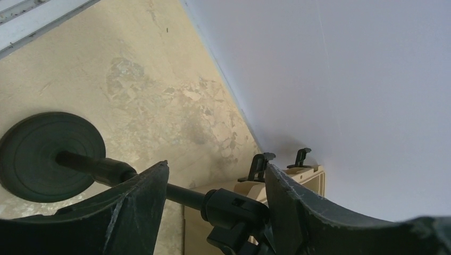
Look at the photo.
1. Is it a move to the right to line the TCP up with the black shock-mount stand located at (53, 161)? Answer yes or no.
no
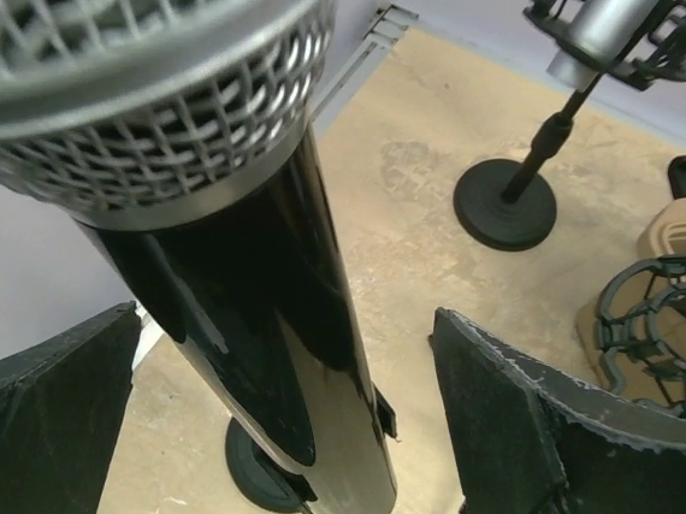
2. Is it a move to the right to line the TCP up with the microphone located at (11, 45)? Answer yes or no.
no
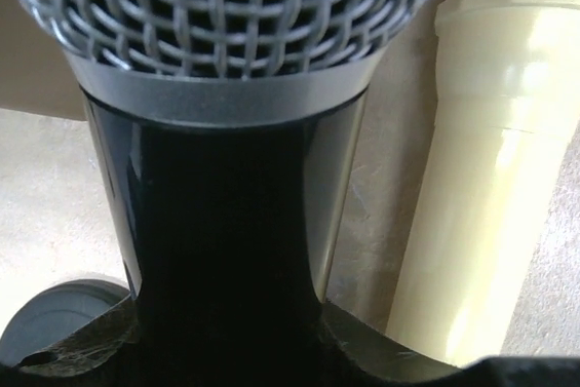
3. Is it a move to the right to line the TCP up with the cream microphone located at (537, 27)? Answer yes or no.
yes
